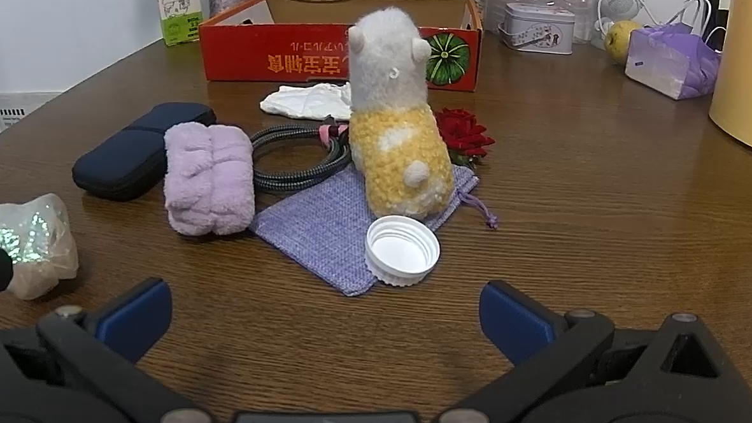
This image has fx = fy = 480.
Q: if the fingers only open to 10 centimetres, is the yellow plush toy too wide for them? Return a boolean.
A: false
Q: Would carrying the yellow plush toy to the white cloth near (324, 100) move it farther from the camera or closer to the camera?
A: farther
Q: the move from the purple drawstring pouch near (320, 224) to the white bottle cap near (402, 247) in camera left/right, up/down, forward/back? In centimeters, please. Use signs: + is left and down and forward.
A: [-4.4, +0.7, -4.6]
